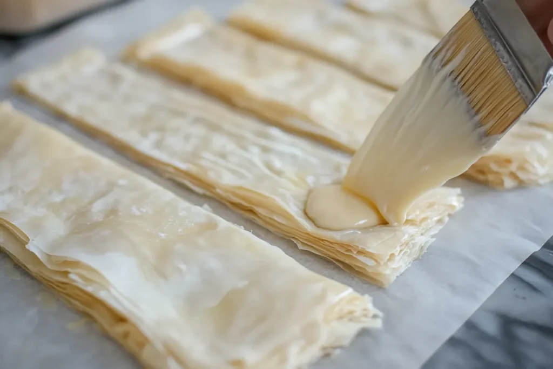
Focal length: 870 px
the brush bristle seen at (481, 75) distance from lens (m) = 0.261
